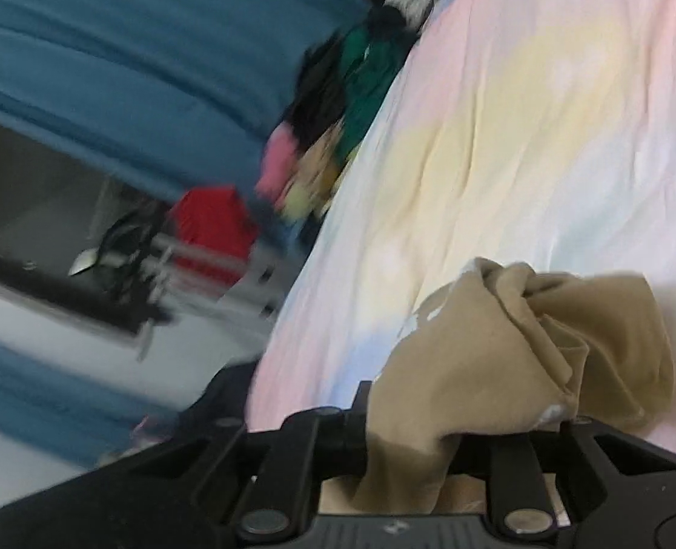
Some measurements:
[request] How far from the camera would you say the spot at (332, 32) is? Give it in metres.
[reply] 1.471 metres
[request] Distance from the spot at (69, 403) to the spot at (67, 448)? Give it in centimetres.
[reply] 27.1 centimetres
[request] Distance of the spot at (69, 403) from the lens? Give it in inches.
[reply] 69.8 inches
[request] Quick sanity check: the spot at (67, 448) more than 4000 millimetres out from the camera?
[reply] no
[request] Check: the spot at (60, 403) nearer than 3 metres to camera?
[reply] yes
